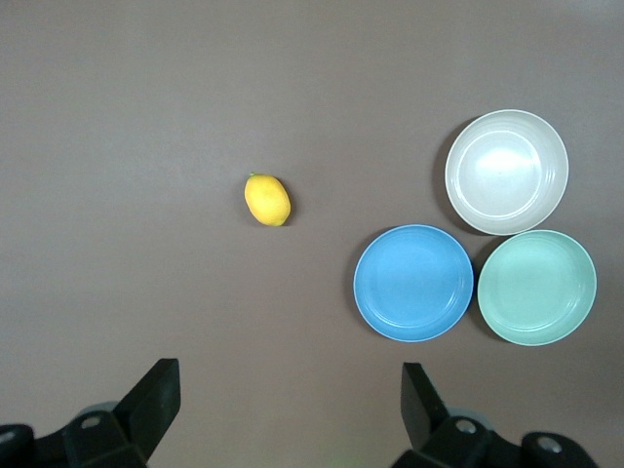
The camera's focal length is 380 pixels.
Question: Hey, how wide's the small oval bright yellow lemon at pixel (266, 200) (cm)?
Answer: 7.1

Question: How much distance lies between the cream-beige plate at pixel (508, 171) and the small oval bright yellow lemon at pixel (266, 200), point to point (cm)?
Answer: 39.5

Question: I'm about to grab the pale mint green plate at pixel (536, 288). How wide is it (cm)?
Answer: 20.2

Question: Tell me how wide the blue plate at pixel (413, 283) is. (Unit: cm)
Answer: 20.0

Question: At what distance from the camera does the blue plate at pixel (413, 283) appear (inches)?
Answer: 25.2

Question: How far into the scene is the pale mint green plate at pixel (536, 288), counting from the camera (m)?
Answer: 0.641

